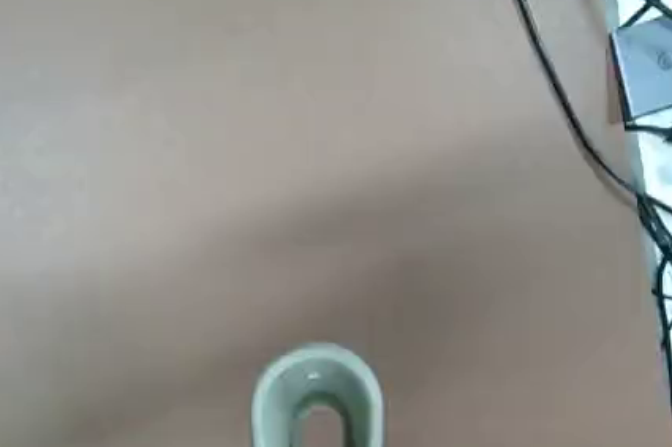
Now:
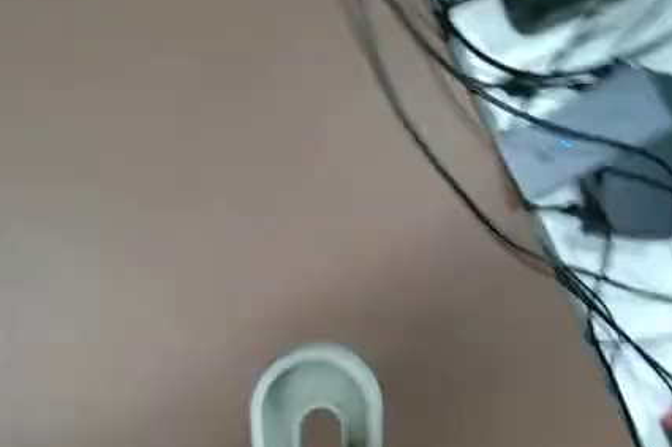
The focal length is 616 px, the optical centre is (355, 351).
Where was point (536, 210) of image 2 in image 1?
[636, 131]
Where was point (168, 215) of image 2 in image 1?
[211, 44]
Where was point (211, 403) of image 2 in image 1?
[226, 281]
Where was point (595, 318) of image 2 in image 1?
[667, 268]
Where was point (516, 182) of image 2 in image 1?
[623, 90]
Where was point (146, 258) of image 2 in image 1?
[177, 92]
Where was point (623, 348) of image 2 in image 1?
out of view
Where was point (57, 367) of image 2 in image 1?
[54, 205]
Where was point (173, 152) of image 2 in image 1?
out of view
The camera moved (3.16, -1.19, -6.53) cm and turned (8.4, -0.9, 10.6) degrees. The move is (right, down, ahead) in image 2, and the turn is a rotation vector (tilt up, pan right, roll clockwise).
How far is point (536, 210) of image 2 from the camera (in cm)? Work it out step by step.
In image 1: (636, 131)
Lens distortion: small
With the camera's turn undone = (636, 131) rotated by (-8.4, 0.9, -10.6) degrees = (599, 181)
Shift in x = 599 - 536 = 63 px
Pixels from centre = 599 - 355 = 244 px
Depth = (focal length * move right - pixels from centre * move ahead) / shift = (616 * 3.16 - 244 * (-6.53)) / 63 = (1946.56 - (-1593.32)) / 63 = 3539.88 / 63 = 56.2 cm
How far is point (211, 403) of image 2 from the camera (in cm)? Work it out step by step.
In image 1: (226, 281)
Lens distortion: small
With the camera's turn undone = (226, 281) rotated by (-8.4, 0.9, -10.6) degrees = (234, 395)
Shift in x = 234 - 211 = 23 px
Pixels from centre = 234 - 355 = -121 px
Depth = (focal length * move right - pixels from centre * move ahead) / shift = (616 * 3.16 - (-121) * (-6.53)) / 23 = (1946.56 - 790.13) / 23 = 1156.43 / 23 = 50.3 cm
